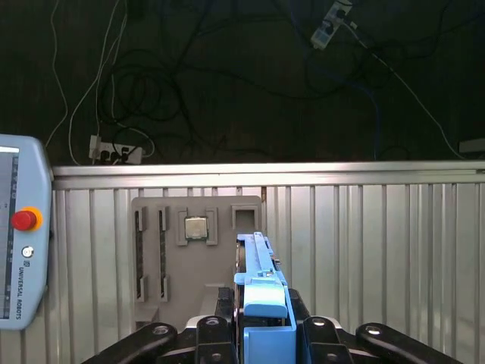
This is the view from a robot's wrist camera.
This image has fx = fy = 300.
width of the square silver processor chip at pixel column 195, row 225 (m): 0.036
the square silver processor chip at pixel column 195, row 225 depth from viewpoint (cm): 46.8
